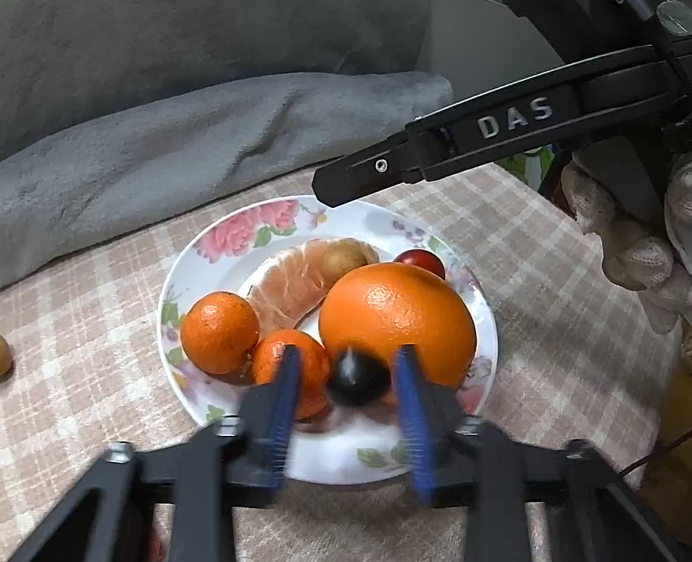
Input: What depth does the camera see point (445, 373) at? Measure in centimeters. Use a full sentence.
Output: Point (445, 373) sits 14.6 centimeters from the camera.
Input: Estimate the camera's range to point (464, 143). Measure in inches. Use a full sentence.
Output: In this image, the depth of point (464, 143) is roughly 3.9 inches.
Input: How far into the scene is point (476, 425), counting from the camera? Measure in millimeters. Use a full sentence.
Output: Relative to the camera, point (476, 425) sits at a depth of 78 millimeters.
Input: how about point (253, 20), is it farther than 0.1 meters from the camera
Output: Yes.
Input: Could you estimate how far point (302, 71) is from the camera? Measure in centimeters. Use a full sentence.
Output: Along the camera's viewing axis, point (302, 71) is 31.5 centimeters out.
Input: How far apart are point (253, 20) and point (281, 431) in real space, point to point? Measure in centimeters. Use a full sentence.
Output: The distance from point (253, 20) to point (281, 431) is 30.1 centimeters.
